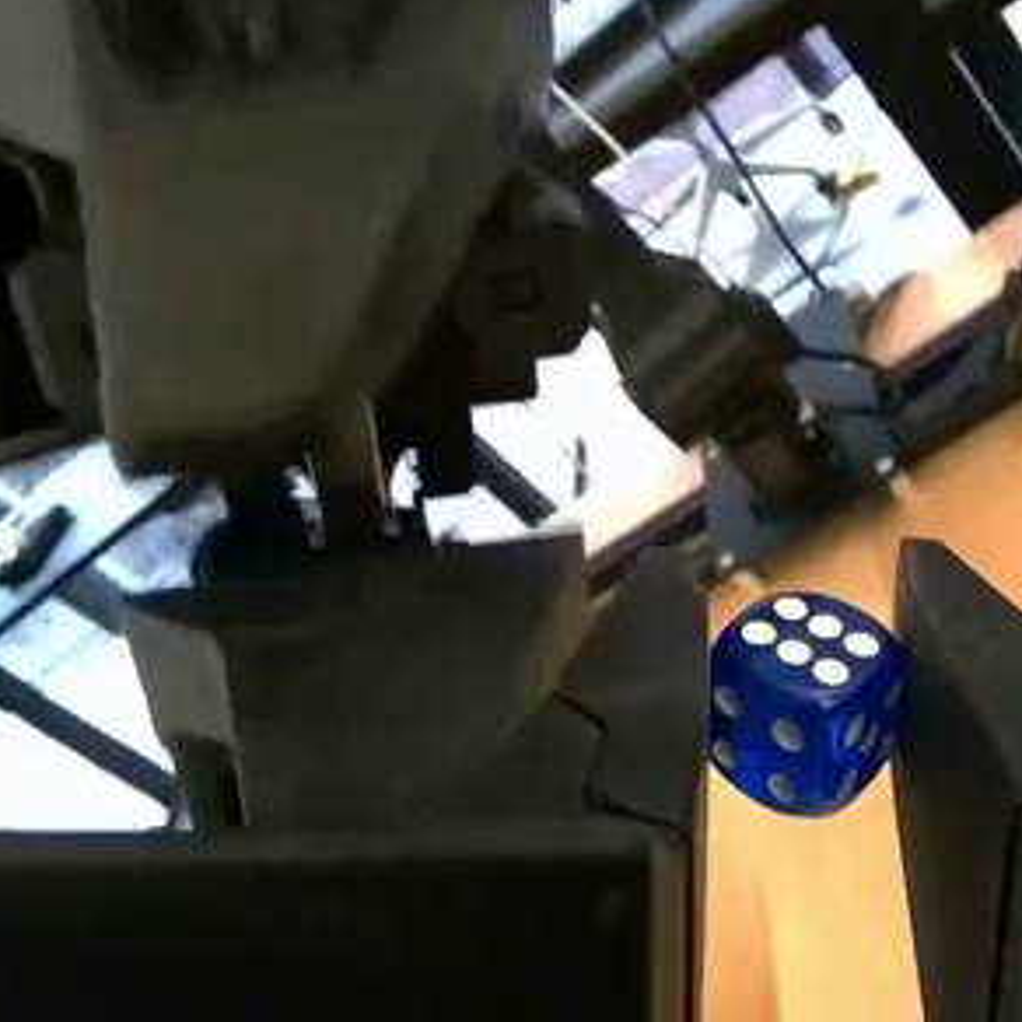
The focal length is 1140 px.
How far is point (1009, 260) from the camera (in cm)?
73.9
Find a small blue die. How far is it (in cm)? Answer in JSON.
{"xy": [803, 705], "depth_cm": 8.8}
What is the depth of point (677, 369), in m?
0.62
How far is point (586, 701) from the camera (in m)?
0.07
